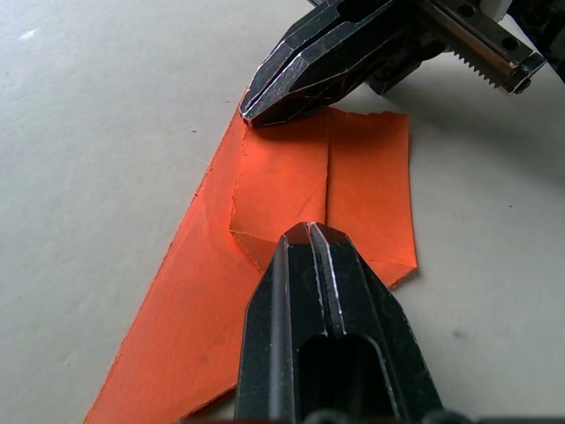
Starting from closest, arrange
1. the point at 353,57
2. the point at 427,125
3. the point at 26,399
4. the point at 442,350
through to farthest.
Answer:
the point at 26,399, the point at 442,350, the point at 353,57, the point at 427,125

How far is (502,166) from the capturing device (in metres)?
0.144

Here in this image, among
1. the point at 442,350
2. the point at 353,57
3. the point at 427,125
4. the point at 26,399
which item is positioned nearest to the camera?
the point at 26,399

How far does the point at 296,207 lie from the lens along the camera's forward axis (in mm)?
115

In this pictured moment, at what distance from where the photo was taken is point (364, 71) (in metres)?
0.131

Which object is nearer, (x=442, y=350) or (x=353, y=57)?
(x=442, y=350)

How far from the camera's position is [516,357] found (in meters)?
0.098

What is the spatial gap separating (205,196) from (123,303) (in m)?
0.041

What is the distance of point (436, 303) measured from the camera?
105 mm

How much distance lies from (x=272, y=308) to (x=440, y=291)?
6.7 cm

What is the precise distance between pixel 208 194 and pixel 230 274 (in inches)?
1.26

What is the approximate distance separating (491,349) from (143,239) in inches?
4.16

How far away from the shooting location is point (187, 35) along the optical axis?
6.74 inches

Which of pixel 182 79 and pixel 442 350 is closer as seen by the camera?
pixel 442 350

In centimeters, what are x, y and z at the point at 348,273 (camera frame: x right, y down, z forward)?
(1.3, 1.2, 6.7)

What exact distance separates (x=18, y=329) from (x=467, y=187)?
0.493ft

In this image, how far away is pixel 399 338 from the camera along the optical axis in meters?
0.059

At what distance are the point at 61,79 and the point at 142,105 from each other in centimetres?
3.8

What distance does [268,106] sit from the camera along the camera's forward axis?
0.122 metres

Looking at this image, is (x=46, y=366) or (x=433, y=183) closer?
(x=46, y=366)

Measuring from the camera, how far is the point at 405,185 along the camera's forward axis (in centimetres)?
13.1

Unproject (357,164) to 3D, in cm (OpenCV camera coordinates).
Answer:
(2.8, -1.8, 13.4)

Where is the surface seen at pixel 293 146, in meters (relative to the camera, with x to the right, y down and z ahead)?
(0.004, -0.025, 0.133)
